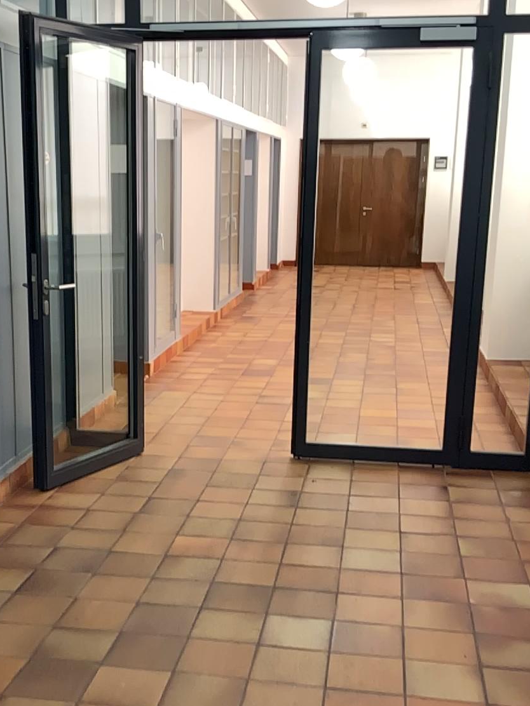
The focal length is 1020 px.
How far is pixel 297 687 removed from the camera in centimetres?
319

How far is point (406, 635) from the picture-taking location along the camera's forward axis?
11.8ft

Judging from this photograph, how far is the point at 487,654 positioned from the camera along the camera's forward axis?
3.47m

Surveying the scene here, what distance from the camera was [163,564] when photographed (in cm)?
420

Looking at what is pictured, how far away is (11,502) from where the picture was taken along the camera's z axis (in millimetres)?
4868

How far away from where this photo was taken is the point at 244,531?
4601 mm

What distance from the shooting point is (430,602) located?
388cm
